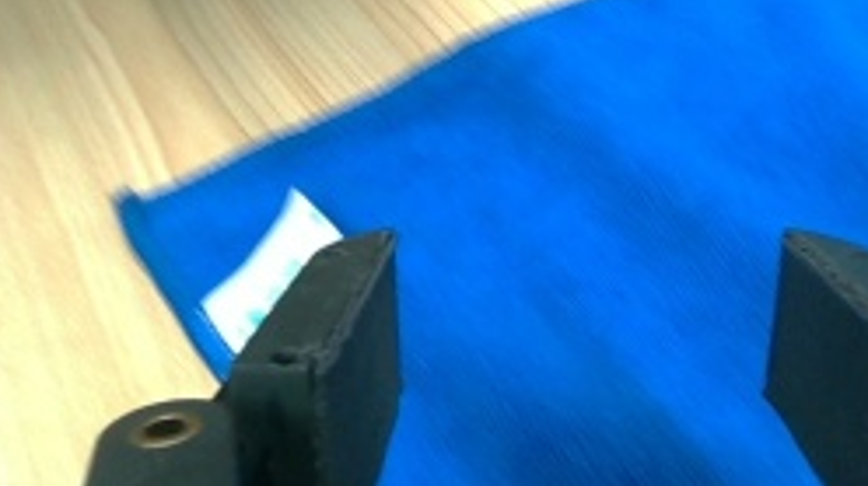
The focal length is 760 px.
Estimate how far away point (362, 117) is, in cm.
19.6
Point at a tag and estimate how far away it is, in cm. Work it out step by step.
Location: (264, 267)
Endpoints: (213, 330), (317, 211)
Apparent span = √((317 - 213)² + (330 - 211)²) = 158 px
Physical span ≈ 3.5 cm
Depth = focal length · physical span / apparent span = 760 · 3.5 / 158 = 16.8 cm
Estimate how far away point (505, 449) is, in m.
0.15
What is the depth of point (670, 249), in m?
0.17
